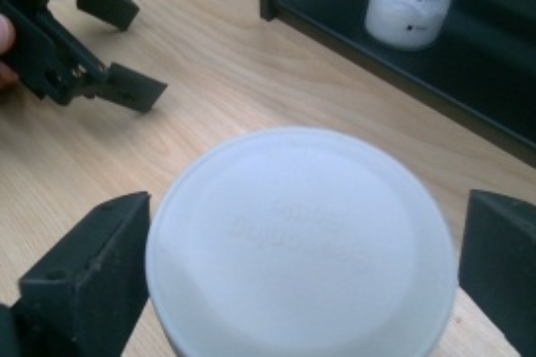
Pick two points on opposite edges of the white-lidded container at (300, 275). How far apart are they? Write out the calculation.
Physical span ≈ 5.2 cm
Edge pixels: (168, 337), (436, 203)
Apparent span = √((436 - 168)² + (337 - 203)²) = 300 px
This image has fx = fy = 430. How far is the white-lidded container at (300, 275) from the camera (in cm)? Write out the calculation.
Distance = focal length × physical span / apparent span = 430 × 5.2 / 300 = 7.5 cm
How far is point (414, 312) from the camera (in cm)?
6.7
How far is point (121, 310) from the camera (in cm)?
7.8
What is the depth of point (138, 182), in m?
0.239
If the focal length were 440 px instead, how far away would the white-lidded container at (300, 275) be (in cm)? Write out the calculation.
Distance = focal length × physical span / apparent span = 440 × 5.2 / 300 = 7.6 cm
